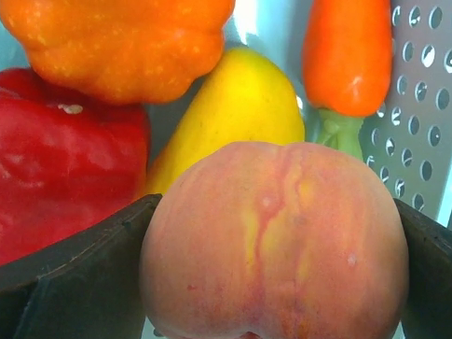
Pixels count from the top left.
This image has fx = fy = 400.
- Would the test x > width / 2 evaluate to true for the red pepper at (46, 149)?
- no
- From the camera's perspective, if the gripper moves sideways to knock the red pepper at (46, 149) aside, is the gripper side farthest from the red pepper at (46, 149) its left or right?
- right
- To focus on the peach instead of the red pepper at (46, 149), should a photographer set the lens farther or nearer?
- nearer
- Which way, left or right in the image, would the carrot be shoved if the peach were pushed straight into it?
- right
- If the robot was trying to centre the carrot, did its aim overshoot to the right?
- no
- Would the carrot have a bigger row number than the peach in an image array where row 0 is the top?
- no
